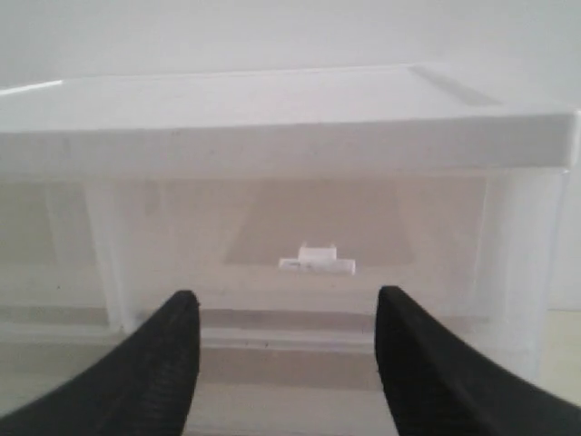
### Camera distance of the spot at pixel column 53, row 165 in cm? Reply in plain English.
Measured from the camera, the spot at pixel column 53, row 165 is 18.3 centimeters away.

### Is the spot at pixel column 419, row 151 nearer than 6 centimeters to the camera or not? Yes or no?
no

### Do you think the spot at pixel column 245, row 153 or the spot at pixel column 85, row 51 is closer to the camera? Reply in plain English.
Between the spot at pixel column 245, row 153 and the spot at pixel column 85, row 51, the lens is nearest to the spot at pixel column 245, row 153.

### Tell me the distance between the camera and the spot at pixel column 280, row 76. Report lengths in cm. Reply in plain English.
The spot at pixel column 280, row 76 sits 35.7 centimeters from the camera.

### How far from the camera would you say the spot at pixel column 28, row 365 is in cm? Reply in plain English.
In camera coordinates, the spot at pixel column 28, row 365 has a depth of 23.7 centimeters.

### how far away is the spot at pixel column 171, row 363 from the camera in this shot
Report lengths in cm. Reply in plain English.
The distance between the lens and the spot at pixel column 171, row 363 is 9.2 centimeters.

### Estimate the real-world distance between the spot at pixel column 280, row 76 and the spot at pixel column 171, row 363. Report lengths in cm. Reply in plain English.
Between the spot at pixel column 280, row 76 and the spot at pixel column 171, row 363, the distance is 29.6 centimeters.

